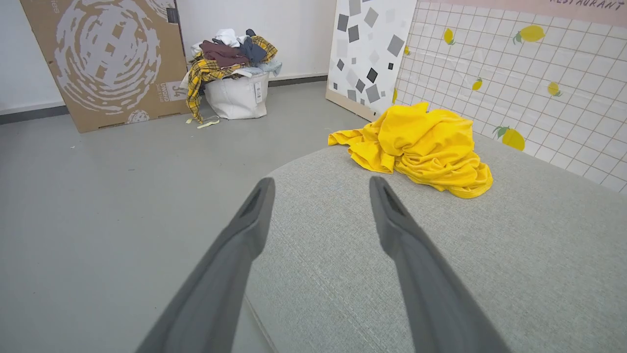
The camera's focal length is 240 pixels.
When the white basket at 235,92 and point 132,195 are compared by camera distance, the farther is the white basket at 235,92.
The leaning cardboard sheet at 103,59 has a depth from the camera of 98.6 cm.
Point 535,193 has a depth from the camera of 33.5 cm.
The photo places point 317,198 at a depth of 32.8 cm.
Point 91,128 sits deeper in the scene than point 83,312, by 60.7 cm.
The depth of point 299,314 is 22.2 cm.
